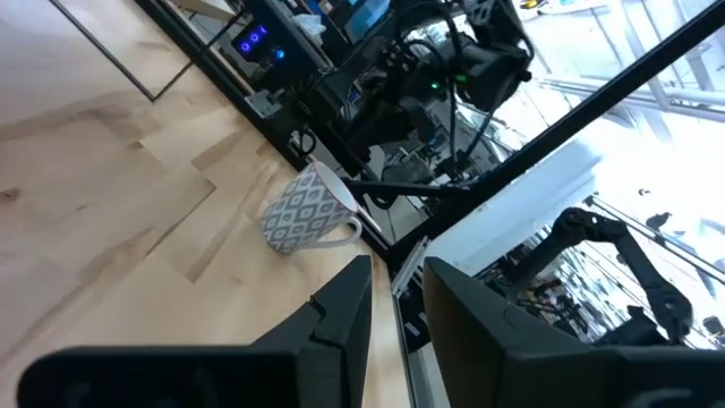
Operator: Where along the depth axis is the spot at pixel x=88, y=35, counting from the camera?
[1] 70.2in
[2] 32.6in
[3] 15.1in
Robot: [3]
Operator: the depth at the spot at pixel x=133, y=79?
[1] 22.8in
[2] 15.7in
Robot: [2]
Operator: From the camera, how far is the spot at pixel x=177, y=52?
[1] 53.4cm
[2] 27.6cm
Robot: [1]
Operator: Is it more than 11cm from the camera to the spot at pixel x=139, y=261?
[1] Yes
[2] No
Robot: [1]
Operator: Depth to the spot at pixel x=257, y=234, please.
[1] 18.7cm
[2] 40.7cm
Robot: [2]
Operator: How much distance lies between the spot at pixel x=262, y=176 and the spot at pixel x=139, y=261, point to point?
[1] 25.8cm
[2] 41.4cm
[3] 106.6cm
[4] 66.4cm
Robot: [1]
